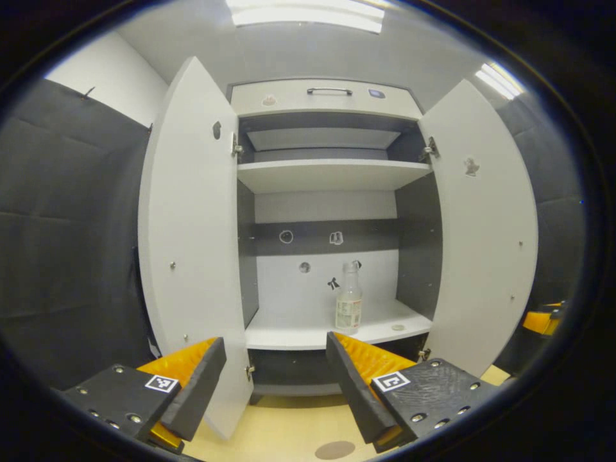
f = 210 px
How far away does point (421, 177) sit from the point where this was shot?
0.528 metres
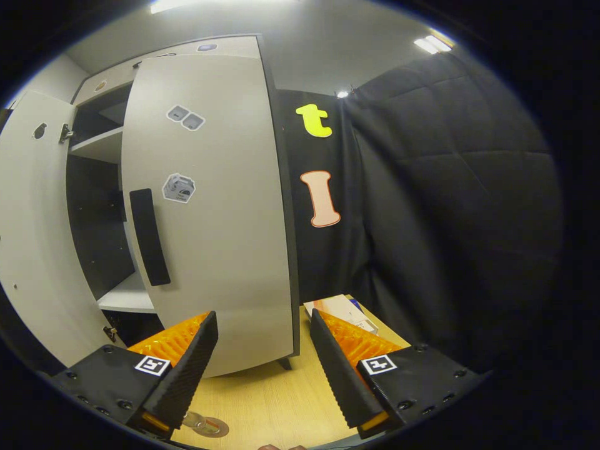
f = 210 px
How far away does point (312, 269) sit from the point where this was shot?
0.947 metres
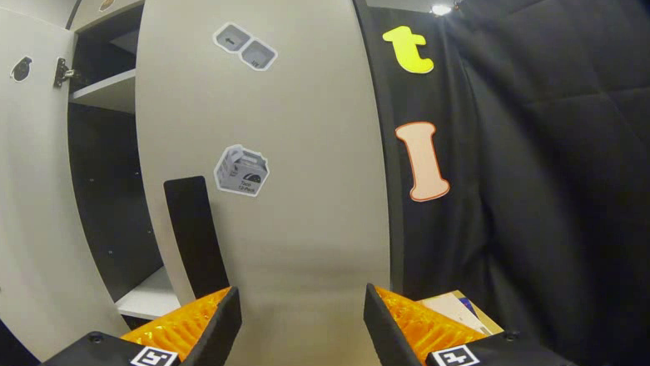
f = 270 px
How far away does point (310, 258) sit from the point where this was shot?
0.291 metres
